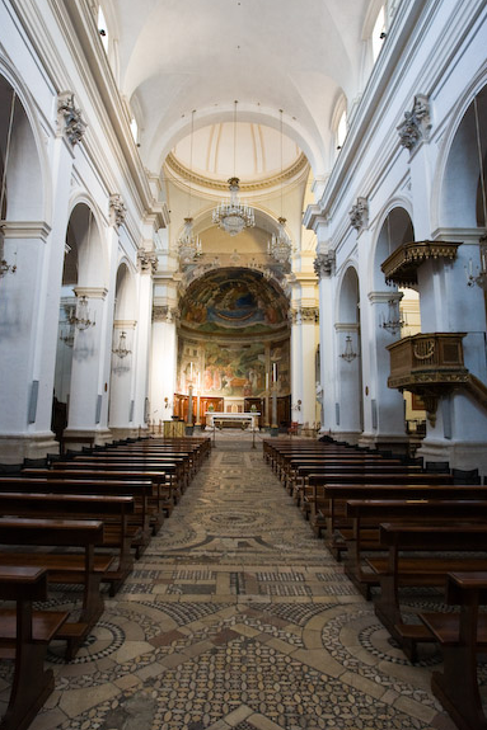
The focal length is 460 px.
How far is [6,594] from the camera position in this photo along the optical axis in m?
1.78

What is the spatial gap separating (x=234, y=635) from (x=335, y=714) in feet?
2.71

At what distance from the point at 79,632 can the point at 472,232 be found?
758 cm

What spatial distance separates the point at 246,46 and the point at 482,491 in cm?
1460

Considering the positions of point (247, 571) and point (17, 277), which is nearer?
point (247, 571)

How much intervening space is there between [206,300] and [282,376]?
6870 millimetres

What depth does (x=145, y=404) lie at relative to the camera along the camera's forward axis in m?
16.8

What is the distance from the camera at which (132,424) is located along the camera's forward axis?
14527mm

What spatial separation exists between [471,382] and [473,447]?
3.25 feet

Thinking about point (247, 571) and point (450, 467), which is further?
point (450, 467)

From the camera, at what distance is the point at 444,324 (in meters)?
7.37

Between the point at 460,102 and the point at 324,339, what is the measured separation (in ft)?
29.9

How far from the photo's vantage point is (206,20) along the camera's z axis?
12.5 metres

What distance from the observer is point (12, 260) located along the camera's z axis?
7256 millimetres

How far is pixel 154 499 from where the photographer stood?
17.2ft

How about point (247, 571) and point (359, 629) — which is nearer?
point (359, 629)

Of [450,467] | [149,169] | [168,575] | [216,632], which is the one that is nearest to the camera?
[216,632]

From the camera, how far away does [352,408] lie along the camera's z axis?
551 inches

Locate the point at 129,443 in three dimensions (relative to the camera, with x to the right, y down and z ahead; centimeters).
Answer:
(-293, 200, 1169)

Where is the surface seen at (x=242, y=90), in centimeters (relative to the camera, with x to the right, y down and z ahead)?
(-5, -993, 1615)

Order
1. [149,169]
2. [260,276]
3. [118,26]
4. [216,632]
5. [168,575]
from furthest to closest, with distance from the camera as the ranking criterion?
[260,276] > [149,169] > [118,26] > [168,575] > [216,632]

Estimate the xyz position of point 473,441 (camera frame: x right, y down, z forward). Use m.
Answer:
(3.51, 1.15, 7.11)

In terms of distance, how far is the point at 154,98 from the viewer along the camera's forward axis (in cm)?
1482
